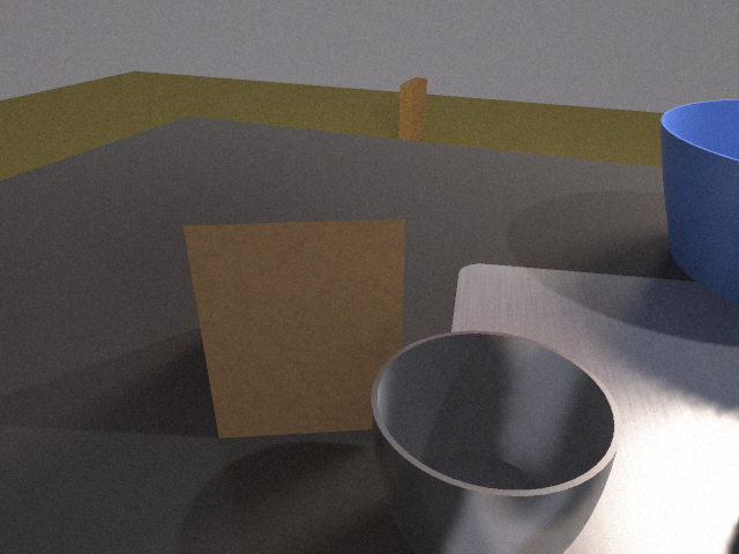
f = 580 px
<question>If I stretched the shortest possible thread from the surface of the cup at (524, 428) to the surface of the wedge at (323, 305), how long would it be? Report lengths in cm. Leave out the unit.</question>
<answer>1.8</answer>
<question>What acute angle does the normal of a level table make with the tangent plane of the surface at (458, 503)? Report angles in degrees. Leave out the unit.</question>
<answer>1</answer>
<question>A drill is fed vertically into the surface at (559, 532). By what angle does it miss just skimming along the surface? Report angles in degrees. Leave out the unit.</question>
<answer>6</answer>
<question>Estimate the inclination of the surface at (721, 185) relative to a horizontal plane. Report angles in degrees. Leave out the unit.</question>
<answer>75</answer>
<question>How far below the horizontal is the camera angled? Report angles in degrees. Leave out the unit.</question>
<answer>29</answer>
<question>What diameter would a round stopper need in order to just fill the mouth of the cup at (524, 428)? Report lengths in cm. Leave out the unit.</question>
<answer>6.8</answer>
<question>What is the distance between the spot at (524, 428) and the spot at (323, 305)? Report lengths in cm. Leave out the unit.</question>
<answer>8.5</answer>
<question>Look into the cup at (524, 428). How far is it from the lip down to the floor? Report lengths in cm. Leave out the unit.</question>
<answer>4.8</answer>
